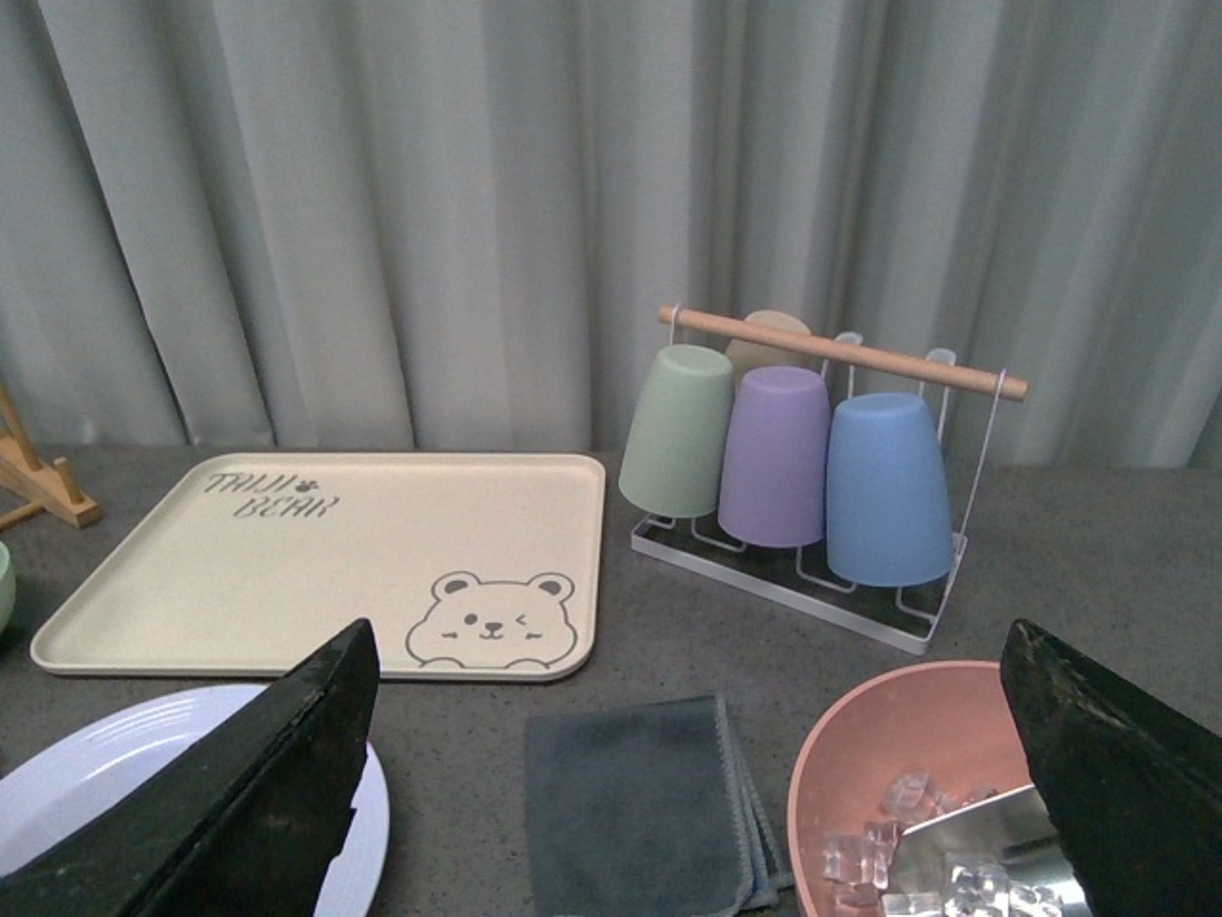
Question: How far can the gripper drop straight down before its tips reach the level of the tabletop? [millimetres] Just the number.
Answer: 299

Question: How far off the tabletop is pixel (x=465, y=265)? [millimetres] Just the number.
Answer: 188

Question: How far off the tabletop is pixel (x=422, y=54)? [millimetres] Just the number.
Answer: 348

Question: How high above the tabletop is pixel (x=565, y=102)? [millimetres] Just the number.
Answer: 313

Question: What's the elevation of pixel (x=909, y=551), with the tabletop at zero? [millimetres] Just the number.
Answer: 89

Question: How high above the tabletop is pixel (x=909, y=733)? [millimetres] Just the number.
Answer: 66

